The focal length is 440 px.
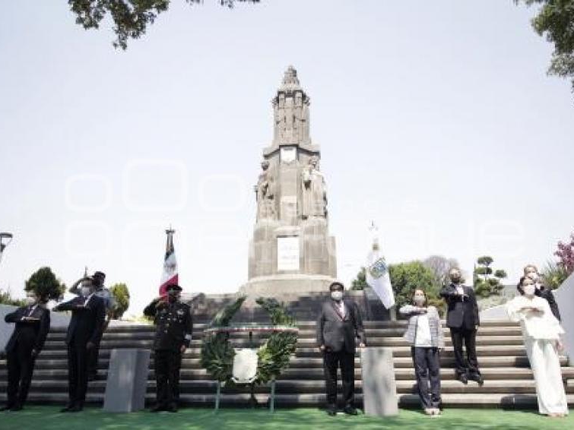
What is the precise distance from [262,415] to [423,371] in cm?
251

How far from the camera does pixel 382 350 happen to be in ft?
21.2

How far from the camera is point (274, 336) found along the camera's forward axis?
6.86 metres

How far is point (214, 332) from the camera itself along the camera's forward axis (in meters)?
7.03

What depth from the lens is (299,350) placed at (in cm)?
916

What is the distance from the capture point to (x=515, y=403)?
6.67 metres

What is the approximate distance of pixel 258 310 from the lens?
47.4ft

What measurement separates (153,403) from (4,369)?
422cm

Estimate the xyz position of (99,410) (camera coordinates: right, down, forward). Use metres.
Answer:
(-2.89, 3.02, 6.72)

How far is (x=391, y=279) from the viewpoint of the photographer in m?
60.8

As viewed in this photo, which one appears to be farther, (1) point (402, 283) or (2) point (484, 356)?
(1) point (402, 283)

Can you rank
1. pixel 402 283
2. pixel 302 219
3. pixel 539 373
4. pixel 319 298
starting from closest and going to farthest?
pixel 539 373, pixel 319 298, pixel 302 219, pixel 402 283

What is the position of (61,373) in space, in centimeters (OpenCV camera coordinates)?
(-457, 322, 883)

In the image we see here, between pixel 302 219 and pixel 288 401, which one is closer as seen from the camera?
pixel 288 401

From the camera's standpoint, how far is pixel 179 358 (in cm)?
694

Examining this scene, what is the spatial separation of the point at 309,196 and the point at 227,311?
1187 cm

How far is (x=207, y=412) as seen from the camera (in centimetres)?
650

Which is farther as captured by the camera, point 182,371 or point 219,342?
point 182,371

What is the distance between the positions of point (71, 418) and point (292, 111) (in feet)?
54.3

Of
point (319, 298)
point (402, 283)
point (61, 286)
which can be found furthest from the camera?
point (402, 283)

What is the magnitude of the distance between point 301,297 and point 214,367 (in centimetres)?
895

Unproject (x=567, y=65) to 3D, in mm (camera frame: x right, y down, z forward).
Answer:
(9428, -5023, 14941)

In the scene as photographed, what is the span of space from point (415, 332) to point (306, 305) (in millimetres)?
7982
